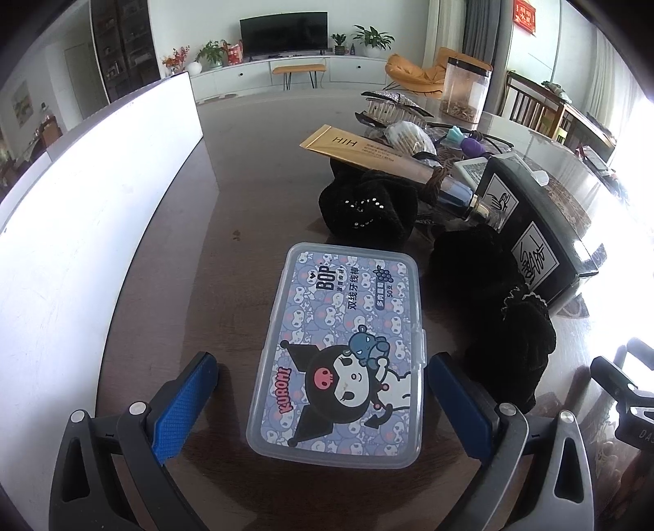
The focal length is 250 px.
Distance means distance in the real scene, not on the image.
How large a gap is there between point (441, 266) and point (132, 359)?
7.39 inches

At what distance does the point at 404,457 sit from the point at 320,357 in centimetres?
4.7

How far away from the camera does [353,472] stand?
89mm

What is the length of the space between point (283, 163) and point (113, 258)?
0.559 ft

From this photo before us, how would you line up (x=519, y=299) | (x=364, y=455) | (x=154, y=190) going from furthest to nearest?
(x=154, y=190) > (x=519, y=299) > (x=364, y=455)

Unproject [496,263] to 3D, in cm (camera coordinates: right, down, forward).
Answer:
(9.2, -1.0, 11.0)

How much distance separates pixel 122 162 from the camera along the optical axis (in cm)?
12.9

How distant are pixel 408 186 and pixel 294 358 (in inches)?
4.31

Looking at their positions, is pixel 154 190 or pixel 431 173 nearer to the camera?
pixel 431 173

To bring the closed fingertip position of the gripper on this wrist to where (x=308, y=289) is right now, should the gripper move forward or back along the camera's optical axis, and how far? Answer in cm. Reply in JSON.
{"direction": "back", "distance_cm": 2.9}

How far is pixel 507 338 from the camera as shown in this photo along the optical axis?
8.9 centimetres

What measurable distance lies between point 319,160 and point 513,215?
0.177 metres

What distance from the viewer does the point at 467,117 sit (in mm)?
334

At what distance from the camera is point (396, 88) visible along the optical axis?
1748mm

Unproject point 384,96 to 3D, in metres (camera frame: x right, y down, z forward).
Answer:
(0.068, -0.198, 0.210)

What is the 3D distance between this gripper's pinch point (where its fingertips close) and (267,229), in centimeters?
9.0

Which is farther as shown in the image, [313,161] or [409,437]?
[313,161]

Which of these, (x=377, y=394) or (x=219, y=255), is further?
(x=219, y=255)

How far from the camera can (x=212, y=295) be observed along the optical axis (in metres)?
0.141

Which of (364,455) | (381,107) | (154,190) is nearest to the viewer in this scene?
(364,455)

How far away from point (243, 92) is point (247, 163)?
274.1 cm

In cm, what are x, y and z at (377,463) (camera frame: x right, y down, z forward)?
(1.9, 6.0, 6.6)

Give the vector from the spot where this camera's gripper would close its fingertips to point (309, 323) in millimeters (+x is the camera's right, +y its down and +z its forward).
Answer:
(-4, -19, -37)

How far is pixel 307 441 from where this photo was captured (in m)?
0.070

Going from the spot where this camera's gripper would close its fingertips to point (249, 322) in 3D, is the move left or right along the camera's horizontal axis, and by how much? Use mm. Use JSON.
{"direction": "left", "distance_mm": 38}

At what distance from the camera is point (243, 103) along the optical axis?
36.8 centimetres

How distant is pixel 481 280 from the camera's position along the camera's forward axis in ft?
0.373
